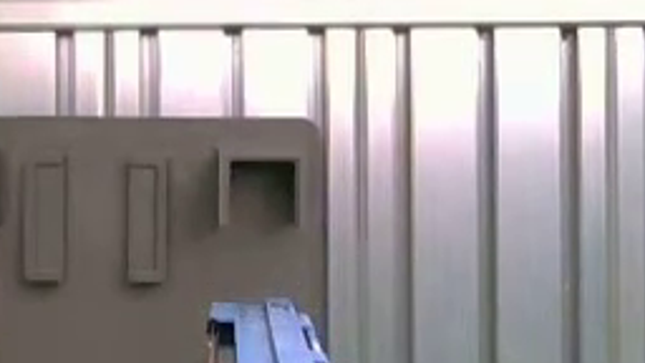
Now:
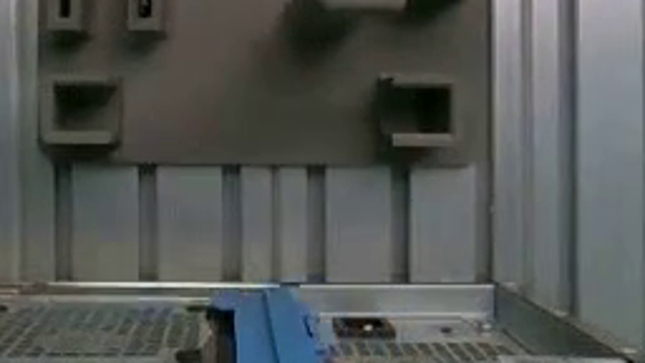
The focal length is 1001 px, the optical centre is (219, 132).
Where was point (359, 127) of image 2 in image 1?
out of view
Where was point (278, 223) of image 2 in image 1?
out of view
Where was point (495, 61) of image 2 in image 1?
out of view
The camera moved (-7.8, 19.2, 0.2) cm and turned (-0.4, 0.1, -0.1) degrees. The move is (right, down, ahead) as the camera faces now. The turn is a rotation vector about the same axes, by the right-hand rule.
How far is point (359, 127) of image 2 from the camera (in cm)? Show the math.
In image 1: out of view, so can't triangulate
Estimated depth ≈ 46.5 cm
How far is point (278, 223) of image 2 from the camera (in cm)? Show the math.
In image 1: out of view, so can't triangulate
Estimated depth ≈ 46.8 cm
